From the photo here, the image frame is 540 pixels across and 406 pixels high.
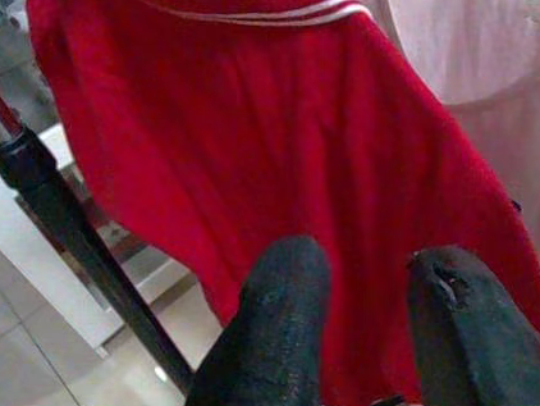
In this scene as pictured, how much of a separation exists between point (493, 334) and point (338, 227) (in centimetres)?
24.5

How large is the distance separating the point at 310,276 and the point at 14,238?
2.790 ft

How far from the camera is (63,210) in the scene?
351 mm

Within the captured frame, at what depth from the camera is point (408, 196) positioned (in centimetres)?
26.1

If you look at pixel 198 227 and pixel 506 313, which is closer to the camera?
pixel 506 313

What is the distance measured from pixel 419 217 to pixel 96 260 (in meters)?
0.238

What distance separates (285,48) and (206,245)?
18.9 cm

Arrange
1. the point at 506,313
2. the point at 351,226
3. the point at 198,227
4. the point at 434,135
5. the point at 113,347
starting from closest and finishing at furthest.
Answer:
the point at 506,313
the point at 434,135
the point at 351,226
the point at 198,227
the point at 113,347

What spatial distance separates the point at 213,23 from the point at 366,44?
0.265 ft

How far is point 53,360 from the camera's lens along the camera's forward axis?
105.2 centimetres

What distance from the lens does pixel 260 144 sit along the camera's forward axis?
307mm

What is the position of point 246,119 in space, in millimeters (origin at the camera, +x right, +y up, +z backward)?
(-13, 47, -300)

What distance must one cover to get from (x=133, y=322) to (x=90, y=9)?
241 millimetres

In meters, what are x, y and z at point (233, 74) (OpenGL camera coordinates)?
(-0.019, 0.068, -0.282)

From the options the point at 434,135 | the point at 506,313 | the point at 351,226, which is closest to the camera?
the point at 506,313

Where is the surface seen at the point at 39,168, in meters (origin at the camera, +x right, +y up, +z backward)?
(-0.136, 0.020, -0.327)

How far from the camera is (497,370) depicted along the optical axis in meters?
0.060

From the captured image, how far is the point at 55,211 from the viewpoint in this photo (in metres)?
0.348

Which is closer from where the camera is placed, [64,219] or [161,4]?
[161,4]

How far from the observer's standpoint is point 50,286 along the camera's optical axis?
0.899 meters

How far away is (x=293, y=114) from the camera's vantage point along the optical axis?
0.275 meters

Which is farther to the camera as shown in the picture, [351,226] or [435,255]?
[351,226]

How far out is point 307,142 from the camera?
11.02 inches
